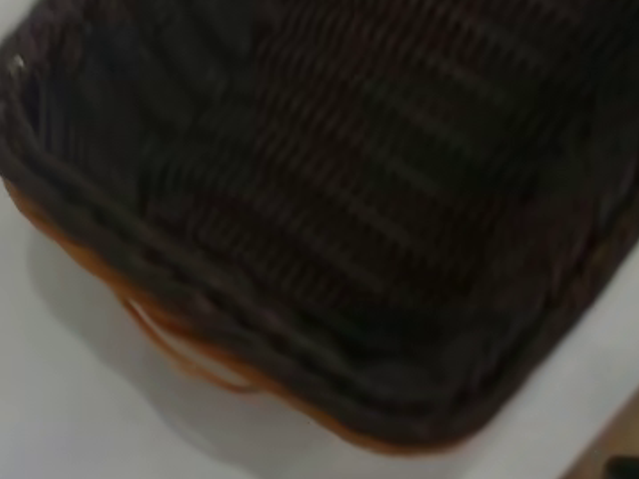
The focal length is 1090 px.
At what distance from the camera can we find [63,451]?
44.9 centimetres

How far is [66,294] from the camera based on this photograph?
0.46 m

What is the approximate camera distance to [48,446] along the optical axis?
448mm

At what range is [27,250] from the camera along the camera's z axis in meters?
0.46

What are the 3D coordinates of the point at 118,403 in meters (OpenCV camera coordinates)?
(-0.085, 0.069, 0.455)

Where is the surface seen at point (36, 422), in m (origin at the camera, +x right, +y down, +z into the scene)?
(-0.119, 0.077, 0.450)

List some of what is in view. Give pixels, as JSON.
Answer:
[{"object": "black basket", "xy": [396, 120]}]

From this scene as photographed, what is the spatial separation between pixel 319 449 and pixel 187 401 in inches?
2.30

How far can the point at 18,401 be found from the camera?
44.9 cm

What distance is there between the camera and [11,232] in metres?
0.46

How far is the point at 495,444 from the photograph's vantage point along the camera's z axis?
452 mm

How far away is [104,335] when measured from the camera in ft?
1.50

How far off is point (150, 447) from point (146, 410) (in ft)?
0.05
